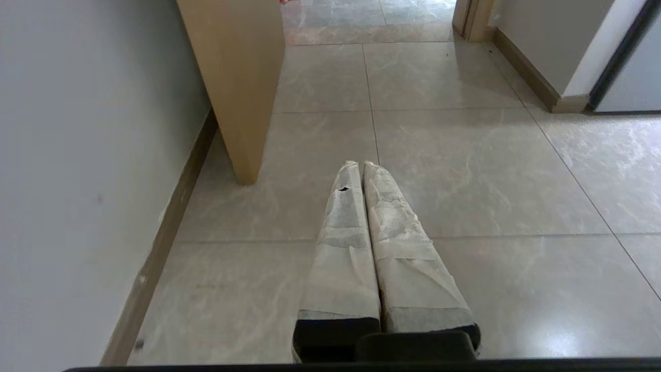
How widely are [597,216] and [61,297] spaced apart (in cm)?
126.5

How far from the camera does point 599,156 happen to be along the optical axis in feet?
3.649

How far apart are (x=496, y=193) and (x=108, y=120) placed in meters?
1.020

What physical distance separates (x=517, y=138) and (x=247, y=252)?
98.9 centimetres

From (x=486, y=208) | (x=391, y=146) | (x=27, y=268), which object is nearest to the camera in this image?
(x=27, y=268)

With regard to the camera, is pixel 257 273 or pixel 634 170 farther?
pixel 634 170

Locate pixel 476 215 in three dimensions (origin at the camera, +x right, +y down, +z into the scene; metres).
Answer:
(0.417, 0.084, 0.959)

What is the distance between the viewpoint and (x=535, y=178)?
3.456 ft

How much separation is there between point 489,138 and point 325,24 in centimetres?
123.9

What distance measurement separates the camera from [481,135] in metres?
1.209

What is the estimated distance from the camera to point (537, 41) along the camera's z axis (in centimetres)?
137.9

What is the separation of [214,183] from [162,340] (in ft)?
1.590

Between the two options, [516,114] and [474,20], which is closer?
[516,114]

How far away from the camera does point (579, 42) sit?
1154 mm

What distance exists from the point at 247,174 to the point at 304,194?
0.597ft

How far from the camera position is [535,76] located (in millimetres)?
1392

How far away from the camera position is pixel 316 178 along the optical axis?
3.541 feet

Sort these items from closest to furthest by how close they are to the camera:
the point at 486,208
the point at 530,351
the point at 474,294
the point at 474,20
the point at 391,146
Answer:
the point at 530,351 → the point at 474,294 → the point at 486,208 → the point at 391,146 → the point at 474,20

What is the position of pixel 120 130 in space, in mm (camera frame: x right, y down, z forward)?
(-455, -121, 729)

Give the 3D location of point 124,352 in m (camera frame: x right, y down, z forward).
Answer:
(-0.437, 0.353, 0.706)

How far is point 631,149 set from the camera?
1.132 metres

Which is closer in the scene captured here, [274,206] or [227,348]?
[227,348]

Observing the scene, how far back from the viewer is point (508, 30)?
1.589 m
